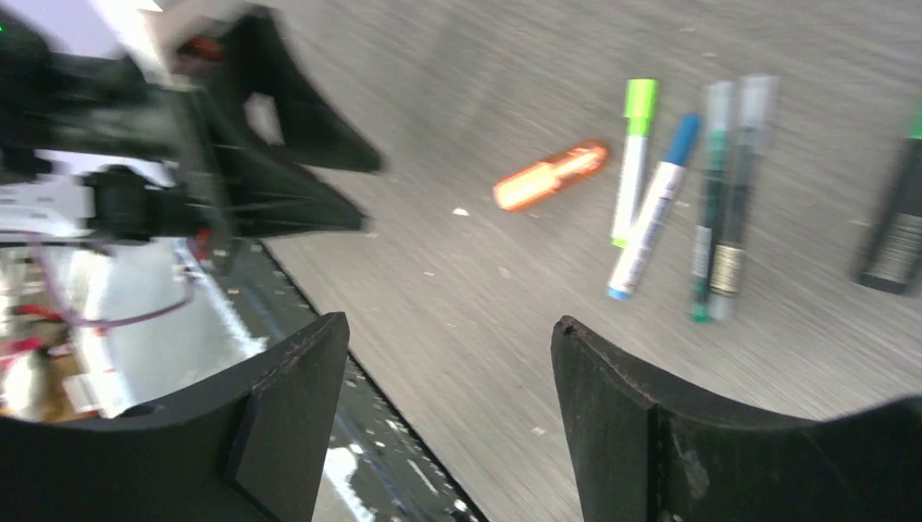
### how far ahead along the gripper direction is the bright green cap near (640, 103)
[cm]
18.6 cm.

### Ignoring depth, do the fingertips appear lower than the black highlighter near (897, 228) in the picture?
Yes.

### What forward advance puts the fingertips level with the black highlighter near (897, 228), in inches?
3.0 in.

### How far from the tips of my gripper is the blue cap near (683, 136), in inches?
8.6 in.

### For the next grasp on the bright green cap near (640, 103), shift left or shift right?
Right.

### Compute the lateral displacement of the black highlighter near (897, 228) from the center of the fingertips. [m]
Right: 0.218 m.

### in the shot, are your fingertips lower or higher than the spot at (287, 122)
Lower.

